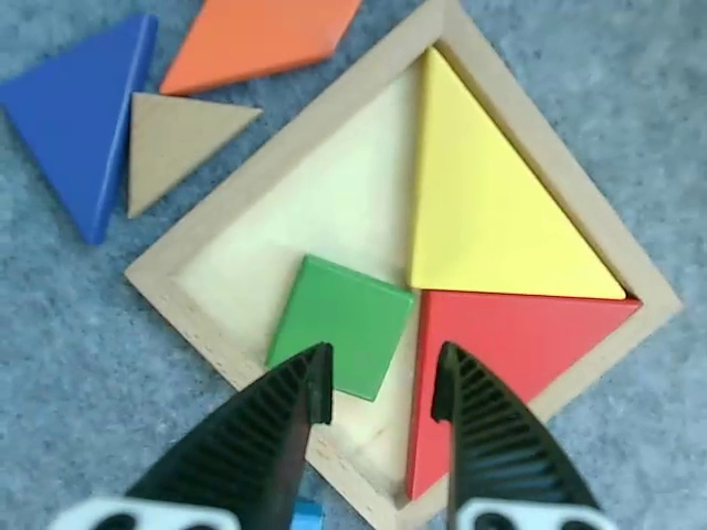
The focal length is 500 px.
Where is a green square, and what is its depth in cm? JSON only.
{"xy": [344, 325], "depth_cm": 14.5}
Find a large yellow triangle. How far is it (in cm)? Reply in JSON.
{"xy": [486, 211], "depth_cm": 14.6}
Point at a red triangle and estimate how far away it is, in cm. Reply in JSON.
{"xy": [497, 353], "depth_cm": 15.2}
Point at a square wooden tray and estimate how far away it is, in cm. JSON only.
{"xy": [289, 158], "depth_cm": 14.0}
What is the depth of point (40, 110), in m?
0.129
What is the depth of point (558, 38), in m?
0.148
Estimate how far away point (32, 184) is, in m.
0.141
